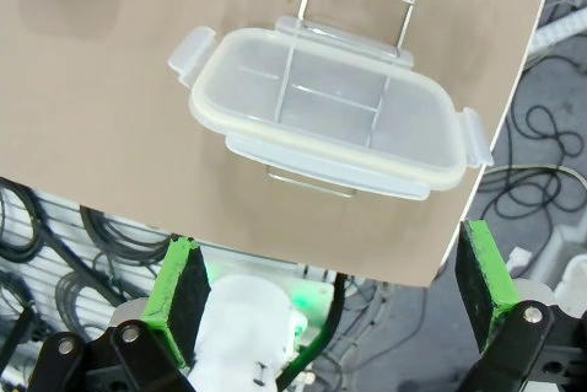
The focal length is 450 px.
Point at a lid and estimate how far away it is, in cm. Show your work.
Location: (323, 112)
Endpoints: (197, 75), (490, 159)
Span in the image = √((490 - 197)² + (159 - 75)²) = 305 px
Actual span ≈ 20.9 cm
Distance from the camera = focal length × actual span / span in the image = 450 × 20.9 / 305 = 30.8 cm
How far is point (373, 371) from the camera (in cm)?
169.7
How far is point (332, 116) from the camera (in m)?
0.285
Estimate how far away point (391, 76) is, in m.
0.359
